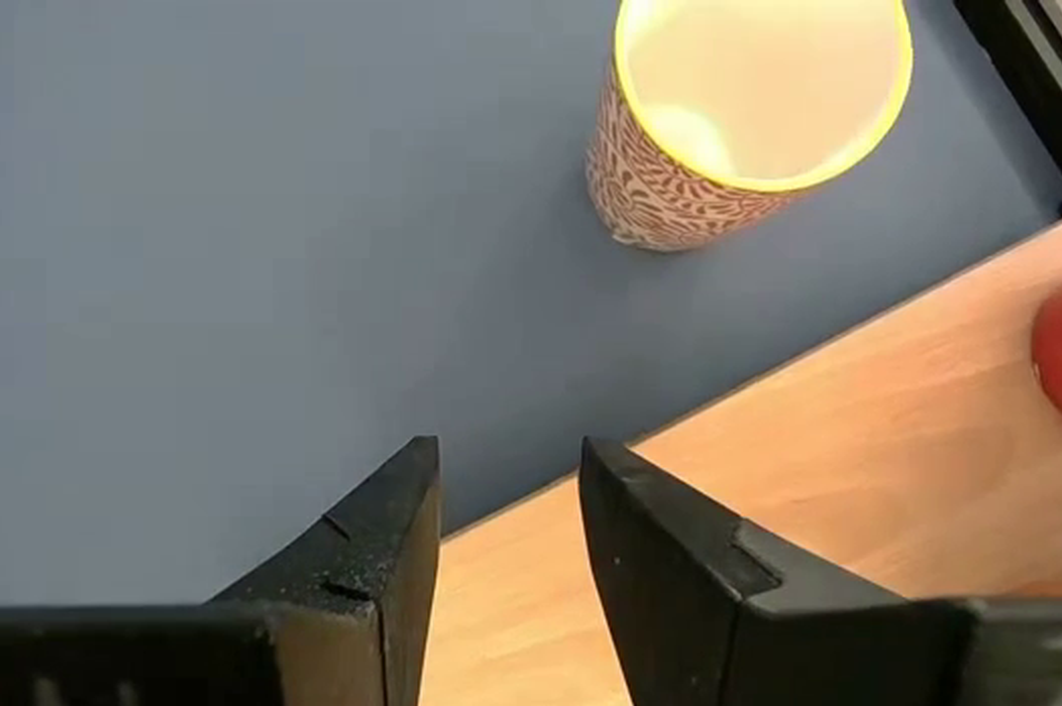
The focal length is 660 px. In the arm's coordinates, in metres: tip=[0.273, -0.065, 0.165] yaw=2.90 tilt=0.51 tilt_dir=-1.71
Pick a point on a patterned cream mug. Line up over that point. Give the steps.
Patterned cream mug: pixel (739, 111)
Where the gripper would land: (514, 470)
Error right in the picture ≈ 0.090 m
Error up in the picture ≈ 0.142 m
Picture right, in the arm's axes = (cos(yaw), sin(yaw)) = (cos(2.90), sin(2.90)) = (-0.971, 0.239)
Picture up, in the arm's axes = (-sin(yaw), cos(yaw)) = (-0.239, -0.971)
Move = error right × picture right + error up × picture up = 0.090 × (-0.971, 0.239) + 0.142 × (-0.239, -0.971) = (-0.121, -0.116) m
Goal = tip + move = (0.273, -0.065) + (-0.121, -0.116) = (0.152, -0.181) m
Distance to move = √((-0.121)² + (-0.116)²) = 0.168 m
Already lined up (within 0.02 m)? 0.168 ≥ 0.02, so no
